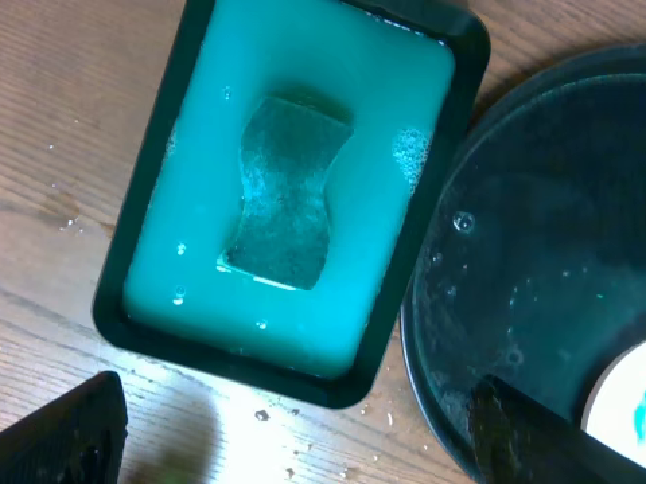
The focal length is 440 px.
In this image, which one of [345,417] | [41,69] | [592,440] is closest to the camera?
[592,440]

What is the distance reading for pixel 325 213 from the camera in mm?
292

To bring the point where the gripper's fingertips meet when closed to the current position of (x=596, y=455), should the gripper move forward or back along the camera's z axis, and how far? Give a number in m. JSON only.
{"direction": "back", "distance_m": 0.032}

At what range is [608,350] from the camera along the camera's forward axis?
1.156 ft

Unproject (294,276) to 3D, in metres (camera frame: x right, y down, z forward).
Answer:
(-0.019, 0.022, 0.285)

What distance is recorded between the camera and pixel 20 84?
277mm

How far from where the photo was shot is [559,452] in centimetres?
6.5

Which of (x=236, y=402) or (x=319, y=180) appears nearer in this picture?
(x=319, y=180)

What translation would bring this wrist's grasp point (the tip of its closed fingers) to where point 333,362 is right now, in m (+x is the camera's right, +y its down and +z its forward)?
(0.013, 0.054, 0.225)

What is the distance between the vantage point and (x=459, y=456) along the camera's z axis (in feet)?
1.114

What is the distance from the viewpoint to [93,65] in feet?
0.928

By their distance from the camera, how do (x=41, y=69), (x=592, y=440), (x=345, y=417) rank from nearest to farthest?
1. (x=592, y=440)
2. (x=41, y=69)
3. (x=345, y=417)

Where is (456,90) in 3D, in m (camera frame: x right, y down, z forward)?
(0.093, -0.105, 0.309)

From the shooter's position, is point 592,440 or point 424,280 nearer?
point 592,440

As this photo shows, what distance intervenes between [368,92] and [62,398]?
274 millimetres

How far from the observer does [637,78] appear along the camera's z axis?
33.2 cm

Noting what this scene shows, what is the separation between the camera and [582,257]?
1.123 feet

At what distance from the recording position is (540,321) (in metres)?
0.343

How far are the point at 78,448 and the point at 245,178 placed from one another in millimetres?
223

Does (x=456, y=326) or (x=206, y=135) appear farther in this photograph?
(x=456, y=326)

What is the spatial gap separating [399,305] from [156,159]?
193mm

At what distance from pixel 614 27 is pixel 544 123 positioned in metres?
0.089

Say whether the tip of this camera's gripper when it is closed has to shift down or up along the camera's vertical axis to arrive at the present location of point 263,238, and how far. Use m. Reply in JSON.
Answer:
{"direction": "up", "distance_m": 0.036}

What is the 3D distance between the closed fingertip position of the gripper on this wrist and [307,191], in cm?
20.3

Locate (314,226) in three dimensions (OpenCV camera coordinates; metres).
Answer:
(-0.006, -0.010, 0.288)

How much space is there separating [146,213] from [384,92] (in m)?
0.183

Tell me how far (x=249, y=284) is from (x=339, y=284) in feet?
0.210
